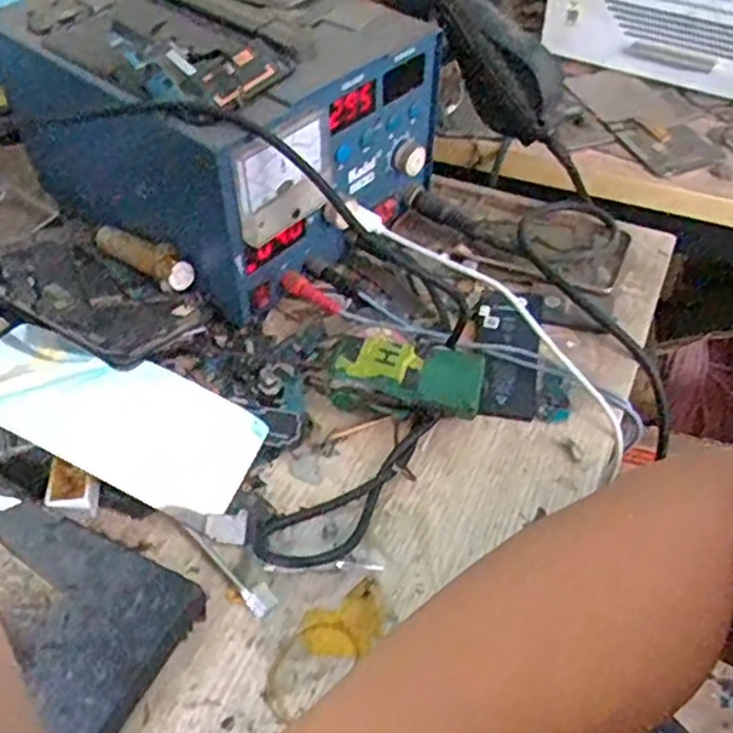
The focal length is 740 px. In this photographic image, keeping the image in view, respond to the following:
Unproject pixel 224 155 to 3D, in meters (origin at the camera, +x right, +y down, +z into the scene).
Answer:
(-0.071, -0.106, 0.372)

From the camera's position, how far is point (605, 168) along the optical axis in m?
0.602

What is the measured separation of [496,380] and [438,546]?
0.106 m

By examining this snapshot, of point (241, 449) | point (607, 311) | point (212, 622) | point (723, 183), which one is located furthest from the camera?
point (723, 183)

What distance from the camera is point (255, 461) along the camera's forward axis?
0.399 meters

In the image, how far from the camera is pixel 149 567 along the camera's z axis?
34.3 centimetres

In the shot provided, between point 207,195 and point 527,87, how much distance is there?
214 mm

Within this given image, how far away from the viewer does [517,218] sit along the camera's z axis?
53.1 centimetres

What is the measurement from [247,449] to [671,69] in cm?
51.9

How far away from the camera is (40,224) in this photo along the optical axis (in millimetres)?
517

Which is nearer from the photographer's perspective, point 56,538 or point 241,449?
point 56,538

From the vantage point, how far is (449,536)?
1.236 feet

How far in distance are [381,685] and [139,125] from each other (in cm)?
30.4

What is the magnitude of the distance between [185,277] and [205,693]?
0.229 metres

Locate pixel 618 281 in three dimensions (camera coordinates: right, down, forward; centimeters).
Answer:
(16.6, -5.6, 48.8)

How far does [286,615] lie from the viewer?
0.348m

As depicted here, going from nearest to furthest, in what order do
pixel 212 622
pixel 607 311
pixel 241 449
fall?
pixel 212 622 < pixel 241 449 < pixel 607 311

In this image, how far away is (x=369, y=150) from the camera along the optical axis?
460 millimetres

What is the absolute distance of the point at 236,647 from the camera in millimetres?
341

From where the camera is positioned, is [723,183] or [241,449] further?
[723,183]

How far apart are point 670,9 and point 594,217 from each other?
23.4 centimetres

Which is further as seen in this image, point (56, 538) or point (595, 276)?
point (595, 276)

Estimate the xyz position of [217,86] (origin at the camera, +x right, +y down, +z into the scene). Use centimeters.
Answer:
(-7.6, -14.2, 37.6)
